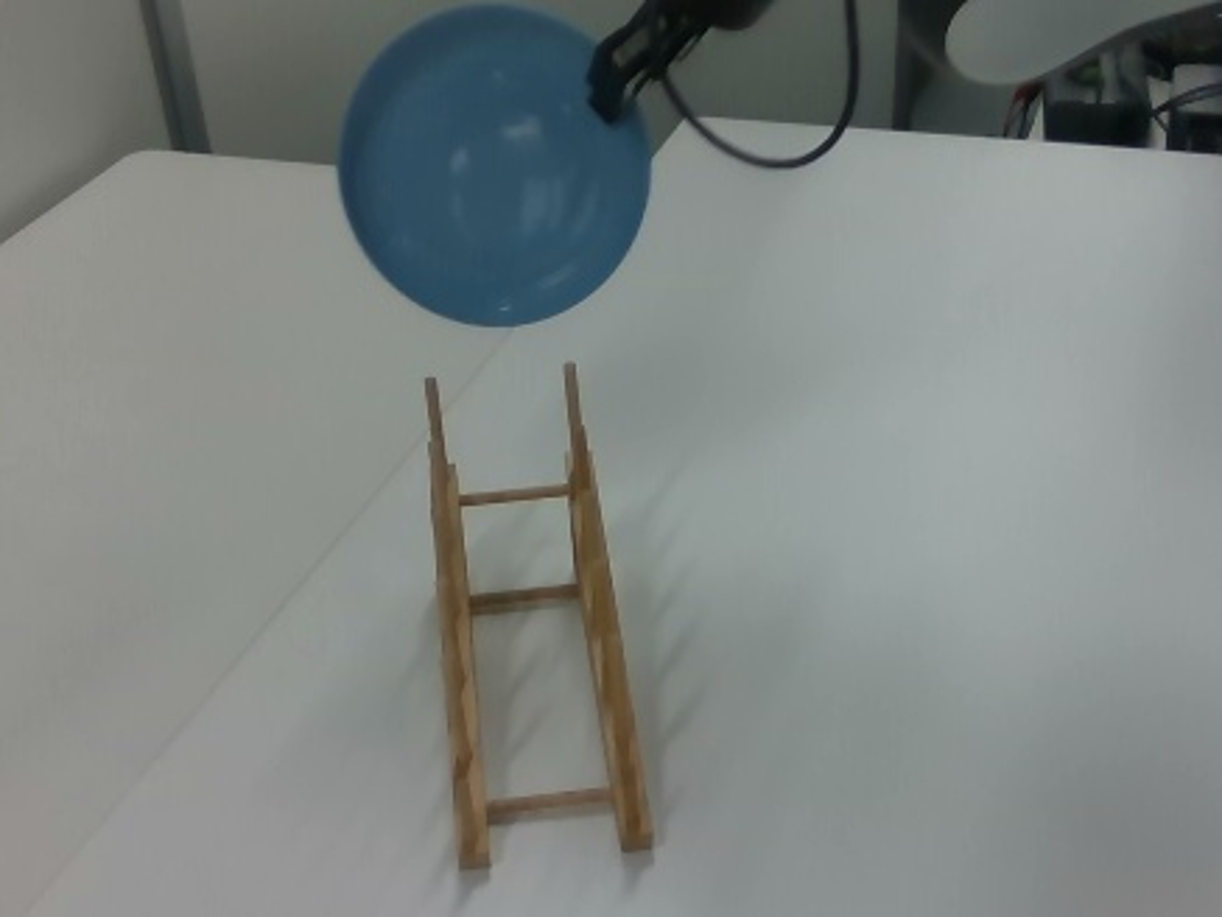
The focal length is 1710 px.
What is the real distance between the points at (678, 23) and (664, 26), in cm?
0.9
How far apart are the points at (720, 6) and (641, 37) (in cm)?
5.1
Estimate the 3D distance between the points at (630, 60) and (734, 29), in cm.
6.1
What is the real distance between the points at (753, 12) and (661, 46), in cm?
5.8
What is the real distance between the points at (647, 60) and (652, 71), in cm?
0.7
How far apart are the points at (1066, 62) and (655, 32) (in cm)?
24.4
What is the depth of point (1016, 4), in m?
0.804
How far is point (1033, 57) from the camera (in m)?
0.828
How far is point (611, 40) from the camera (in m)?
0.970
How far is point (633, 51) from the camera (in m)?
0.972
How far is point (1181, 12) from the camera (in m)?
0.818
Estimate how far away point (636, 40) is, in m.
0.972
